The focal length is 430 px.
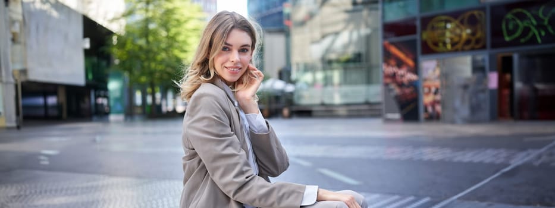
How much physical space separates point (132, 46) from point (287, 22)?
1076cm

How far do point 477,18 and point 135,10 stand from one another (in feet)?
60.7

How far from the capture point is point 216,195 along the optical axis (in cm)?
173

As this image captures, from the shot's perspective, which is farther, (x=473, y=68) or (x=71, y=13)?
(x=473, y=68)

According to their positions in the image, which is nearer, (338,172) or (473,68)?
(338,172)

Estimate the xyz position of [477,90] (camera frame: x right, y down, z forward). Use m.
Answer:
(7.16, -0.48, 15.28)

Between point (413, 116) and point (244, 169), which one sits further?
point (413, 116)

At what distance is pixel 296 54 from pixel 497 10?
52.3ft

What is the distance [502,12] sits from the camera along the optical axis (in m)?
14.8

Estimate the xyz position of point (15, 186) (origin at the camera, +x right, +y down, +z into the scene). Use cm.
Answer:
(-295, 93, 480)

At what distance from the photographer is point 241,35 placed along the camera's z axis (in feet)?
6.10

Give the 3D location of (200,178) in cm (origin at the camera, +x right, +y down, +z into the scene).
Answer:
(-32, 32, 180)

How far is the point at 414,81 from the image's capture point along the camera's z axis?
17.2m

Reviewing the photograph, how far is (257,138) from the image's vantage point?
1.92 metres

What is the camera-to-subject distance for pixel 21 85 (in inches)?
284

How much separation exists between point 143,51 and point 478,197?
24621 mm

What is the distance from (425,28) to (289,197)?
53.7 feet

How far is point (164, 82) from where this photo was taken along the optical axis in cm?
2780

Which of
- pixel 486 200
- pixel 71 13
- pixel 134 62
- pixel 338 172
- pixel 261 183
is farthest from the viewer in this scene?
pixel 134 62

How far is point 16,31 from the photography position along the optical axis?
252 inches

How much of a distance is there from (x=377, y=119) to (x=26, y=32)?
16.6m

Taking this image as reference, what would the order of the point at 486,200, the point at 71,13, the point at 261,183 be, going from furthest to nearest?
the point at 71,13 → the point at 486,200 → the point at 261,183

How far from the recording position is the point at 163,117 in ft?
96.4
